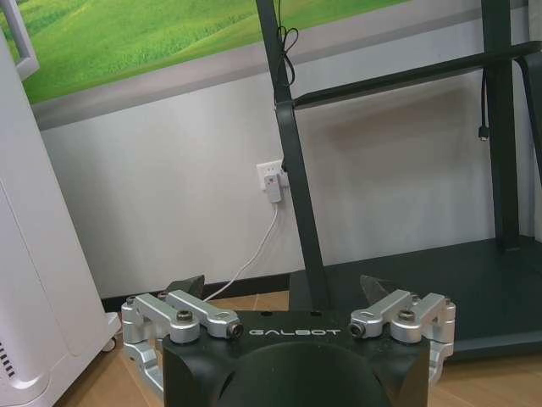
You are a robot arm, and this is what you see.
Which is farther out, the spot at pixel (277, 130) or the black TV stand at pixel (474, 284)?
the spot at pixel (277, 130)
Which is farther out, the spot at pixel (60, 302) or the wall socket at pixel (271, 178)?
the wall socket at pixel (271, 178)
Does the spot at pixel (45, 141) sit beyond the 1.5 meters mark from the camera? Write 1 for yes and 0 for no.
0
